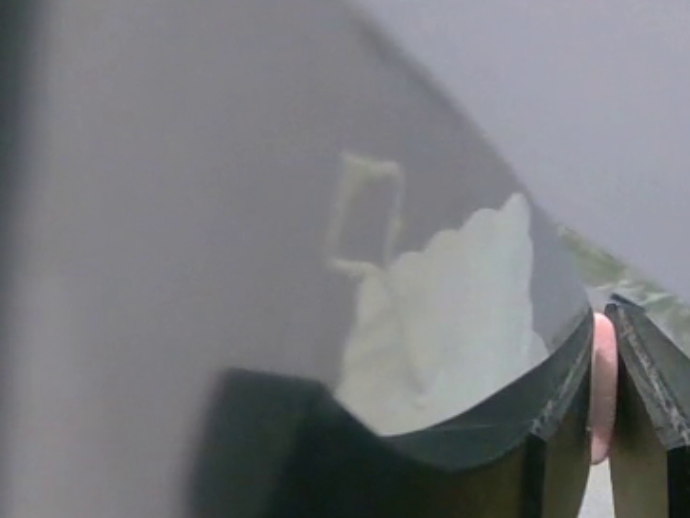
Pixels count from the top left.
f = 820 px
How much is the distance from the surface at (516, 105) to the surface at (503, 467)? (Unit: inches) About 24.2 inches.
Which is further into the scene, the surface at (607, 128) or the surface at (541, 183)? The surface at (541, 183).
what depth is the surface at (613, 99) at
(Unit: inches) About 22.6 inches.
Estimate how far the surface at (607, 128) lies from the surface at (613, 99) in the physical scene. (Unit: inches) About 1.0 inches.
